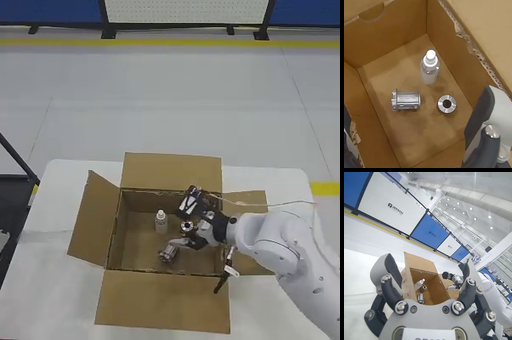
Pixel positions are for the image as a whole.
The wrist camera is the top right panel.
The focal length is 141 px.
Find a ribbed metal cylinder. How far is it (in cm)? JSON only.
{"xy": [406, 101], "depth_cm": 31.0}
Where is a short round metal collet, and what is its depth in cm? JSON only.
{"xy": [446, 103], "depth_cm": 31.3}
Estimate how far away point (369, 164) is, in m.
0.206
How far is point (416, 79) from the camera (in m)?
0.358
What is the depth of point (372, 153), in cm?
23.2
